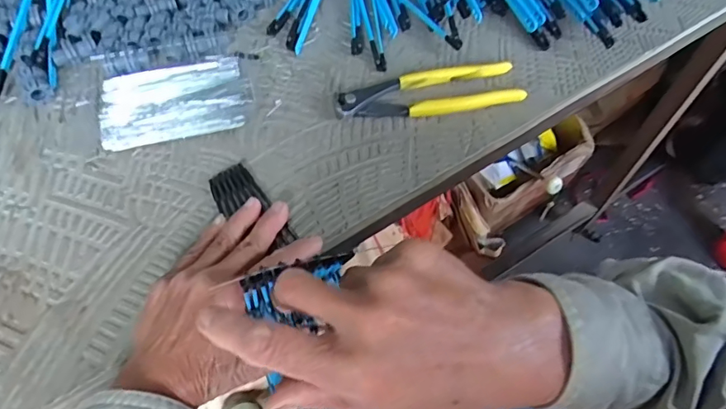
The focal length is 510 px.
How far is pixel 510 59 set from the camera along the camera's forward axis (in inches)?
18.88

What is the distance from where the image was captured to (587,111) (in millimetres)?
1228

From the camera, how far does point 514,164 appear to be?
1.102m

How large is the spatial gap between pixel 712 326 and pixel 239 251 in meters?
0.274

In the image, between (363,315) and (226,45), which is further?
(226,45)

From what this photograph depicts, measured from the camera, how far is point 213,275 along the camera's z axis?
12.80 inches

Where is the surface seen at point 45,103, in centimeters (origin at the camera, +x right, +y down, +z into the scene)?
(-27.5, -8.8, 44.1)

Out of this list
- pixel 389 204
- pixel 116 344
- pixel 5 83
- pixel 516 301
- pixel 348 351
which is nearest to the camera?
pixel 348 351

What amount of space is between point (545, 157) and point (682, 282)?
0.935 metres

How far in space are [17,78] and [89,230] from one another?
0.168m

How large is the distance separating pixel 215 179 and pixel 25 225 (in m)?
0.143

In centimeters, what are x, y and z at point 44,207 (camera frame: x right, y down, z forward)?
(-24.6, 0.2, 39.3)

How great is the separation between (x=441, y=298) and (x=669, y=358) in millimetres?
122

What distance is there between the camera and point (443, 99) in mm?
445

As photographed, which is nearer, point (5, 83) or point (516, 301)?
point (516, 301)

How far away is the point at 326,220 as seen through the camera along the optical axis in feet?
1.285

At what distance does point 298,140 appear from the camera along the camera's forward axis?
42.7 centimetres

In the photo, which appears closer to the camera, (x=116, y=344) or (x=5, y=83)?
(x=116, y=344)

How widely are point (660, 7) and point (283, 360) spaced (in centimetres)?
52.4

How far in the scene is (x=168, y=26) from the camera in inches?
18.44

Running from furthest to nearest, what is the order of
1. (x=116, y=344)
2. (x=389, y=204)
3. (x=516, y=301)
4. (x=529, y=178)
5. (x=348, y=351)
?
(x=529, y=178)
(x=389, y=204)
(x=116, y=344)
(x=516, y=301)
(x=348, y=351)

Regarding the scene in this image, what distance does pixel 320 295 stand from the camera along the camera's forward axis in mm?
220

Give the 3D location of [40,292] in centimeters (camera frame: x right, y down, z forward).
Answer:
(-22.5, 6.2, 35.7)
